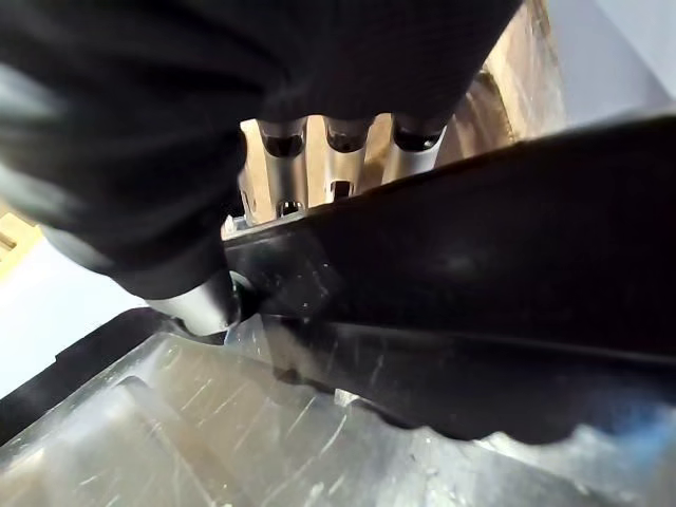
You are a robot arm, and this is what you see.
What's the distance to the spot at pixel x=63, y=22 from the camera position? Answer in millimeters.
35 mm

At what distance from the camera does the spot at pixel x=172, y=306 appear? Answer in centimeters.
9.0 cm

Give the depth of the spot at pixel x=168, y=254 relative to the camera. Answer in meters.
0.072 m

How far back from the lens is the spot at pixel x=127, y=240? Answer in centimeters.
6.5 cm

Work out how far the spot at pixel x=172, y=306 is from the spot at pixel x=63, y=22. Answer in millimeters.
67 mm

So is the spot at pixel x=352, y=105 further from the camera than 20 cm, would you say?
no

